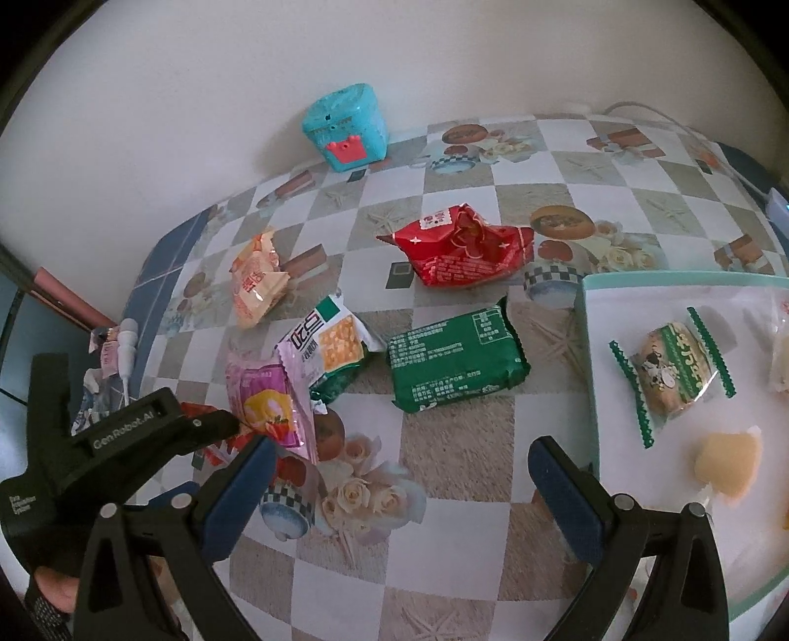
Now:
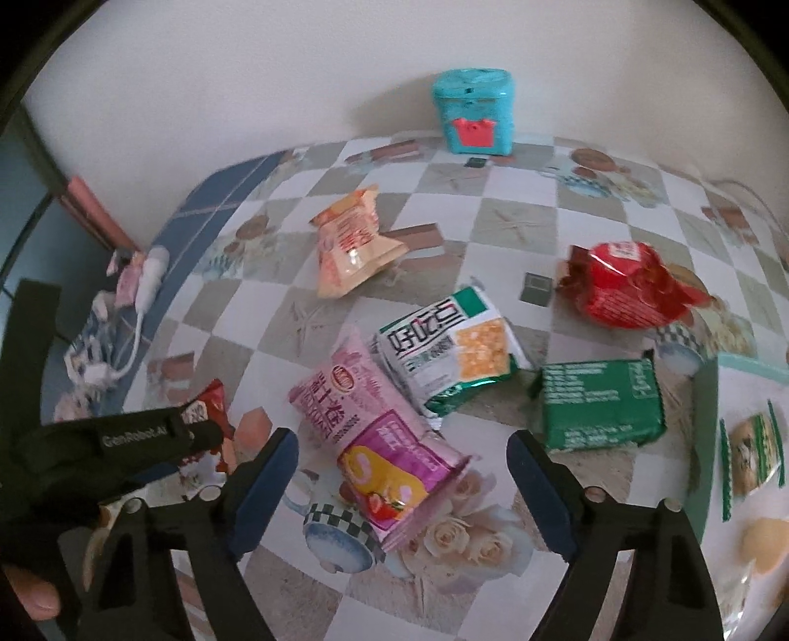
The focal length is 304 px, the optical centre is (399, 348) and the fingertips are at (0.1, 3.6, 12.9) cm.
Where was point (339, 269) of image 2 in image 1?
[247, 306]
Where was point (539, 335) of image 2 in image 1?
[403, 313]
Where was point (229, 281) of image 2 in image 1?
[184, 334]
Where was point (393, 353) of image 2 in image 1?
[281, 362]
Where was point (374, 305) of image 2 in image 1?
[280, 326]
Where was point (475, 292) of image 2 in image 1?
[331, 299]
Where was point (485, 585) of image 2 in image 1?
[392, 533]
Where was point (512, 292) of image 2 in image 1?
[380, 284]
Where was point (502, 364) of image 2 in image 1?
[358, 350]
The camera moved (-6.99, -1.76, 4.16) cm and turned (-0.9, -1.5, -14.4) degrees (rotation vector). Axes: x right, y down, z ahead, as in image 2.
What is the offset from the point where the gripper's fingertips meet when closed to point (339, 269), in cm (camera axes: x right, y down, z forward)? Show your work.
Match in image 1: (247, 306)
Lens distortion: too large to triangulate
Depth by eye ≈ 19.3 cm
Right of the camera ≈ -4.0 cm
Down from the camera ≈ -5.1 cm
From the fingertips = (right, down, depth) - fingertips = (-4.0, -5.1, 19.3) - (0.1, 3.6, 12.9) = (-4.1, -8.7, 6.4) cm
Would closing now pinch that exact spot? no
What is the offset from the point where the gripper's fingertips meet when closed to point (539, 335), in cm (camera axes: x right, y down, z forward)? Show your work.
Match in image 1: (403, 313)
Lens distortion: too large to triangulate
Depth by eye ≈ 17.0 cm
Right of the camera ≈ 8.4 cm
Down from the camera ≈ -0.8 cm
From the fingertips = (right, down, depth) - fingertips = (8.4, -0.8, 17.0) - (0.1, 3.6, 12.9) = (8.3, -4.4, 4.1) cm
Would closing now pinch that exact spot? no
